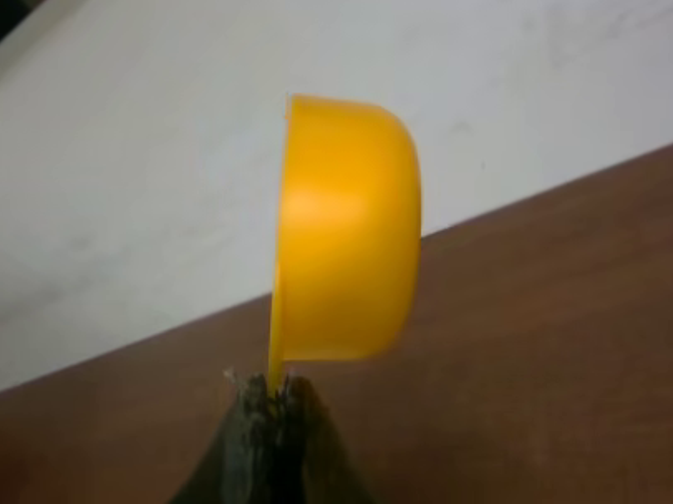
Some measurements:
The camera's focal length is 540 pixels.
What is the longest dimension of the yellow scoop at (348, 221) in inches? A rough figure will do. 2 inches
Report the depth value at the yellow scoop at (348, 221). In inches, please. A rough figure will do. 4 inches
